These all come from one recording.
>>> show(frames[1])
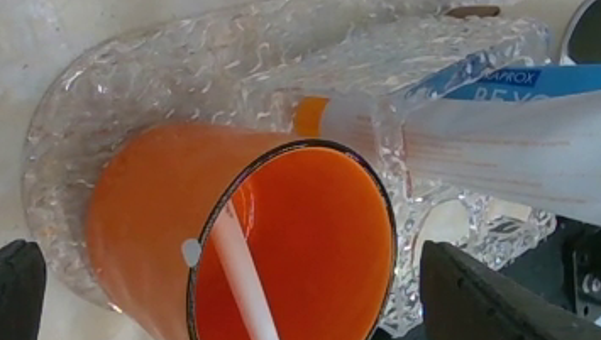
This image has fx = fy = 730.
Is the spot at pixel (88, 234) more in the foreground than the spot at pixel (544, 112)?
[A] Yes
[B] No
B
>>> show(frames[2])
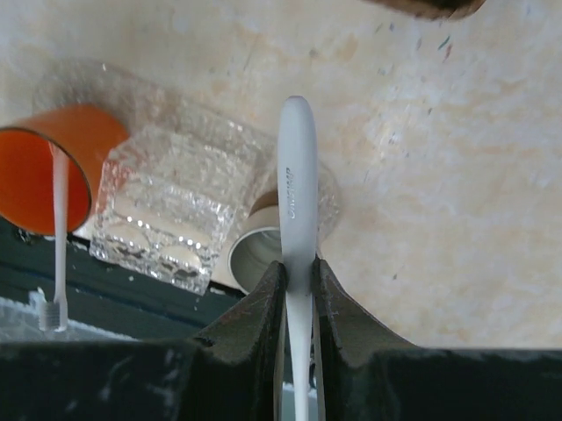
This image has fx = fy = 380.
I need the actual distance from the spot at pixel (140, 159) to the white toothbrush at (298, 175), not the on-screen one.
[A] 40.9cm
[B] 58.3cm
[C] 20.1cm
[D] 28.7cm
C
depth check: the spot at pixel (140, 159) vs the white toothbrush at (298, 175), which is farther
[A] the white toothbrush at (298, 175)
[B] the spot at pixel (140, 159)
B
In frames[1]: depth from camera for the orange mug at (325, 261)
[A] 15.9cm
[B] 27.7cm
B
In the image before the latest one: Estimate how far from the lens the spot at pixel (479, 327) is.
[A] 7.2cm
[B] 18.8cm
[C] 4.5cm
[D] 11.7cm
D
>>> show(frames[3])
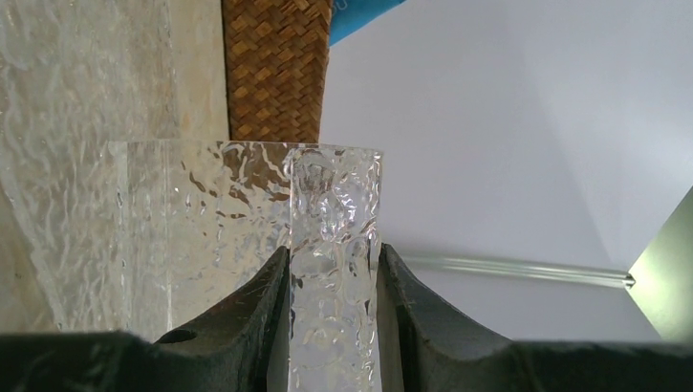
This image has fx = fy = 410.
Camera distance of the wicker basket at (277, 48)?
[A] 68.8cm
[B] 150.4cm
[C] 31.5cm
C
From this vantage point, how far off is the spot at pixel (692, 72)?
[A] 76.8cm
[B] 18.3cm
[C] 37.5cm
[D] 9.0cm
A
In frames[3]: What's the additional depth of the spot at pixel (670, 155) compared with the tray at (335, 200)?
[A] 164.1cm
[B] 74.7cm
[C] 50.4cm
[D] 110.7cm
B
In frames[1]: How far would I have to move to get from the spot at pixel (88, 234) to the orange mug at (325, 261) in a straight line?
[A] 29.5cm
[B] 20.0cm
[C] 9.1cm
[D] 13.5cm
C
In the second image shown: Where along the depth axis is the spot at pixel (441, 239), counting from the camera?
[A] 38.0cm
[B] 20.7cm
A
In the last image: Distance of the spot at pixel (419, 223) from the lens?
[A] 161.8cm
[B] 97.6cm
B
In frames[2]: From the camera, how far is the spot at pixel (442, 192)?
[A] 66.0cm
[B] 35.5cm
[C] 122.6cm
B
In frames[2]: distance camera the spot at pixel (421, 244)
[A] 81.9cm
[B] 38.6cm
B
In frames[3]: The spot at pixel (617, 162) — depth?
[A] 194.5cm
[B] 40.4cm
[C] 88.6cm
C
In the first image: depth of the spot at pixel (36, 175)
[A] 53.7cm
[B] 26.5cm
B
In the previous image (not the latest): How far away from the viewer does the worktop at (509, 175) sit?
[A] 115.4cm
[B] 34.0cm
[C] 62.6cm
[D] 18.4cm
B
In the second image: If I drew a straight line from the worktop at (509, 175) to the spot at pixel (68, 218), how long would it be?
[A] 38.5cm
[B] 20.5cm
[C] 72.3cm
A
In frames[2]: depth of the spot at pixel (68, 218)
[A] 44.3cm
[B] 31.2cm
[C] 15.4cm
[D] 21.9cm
B
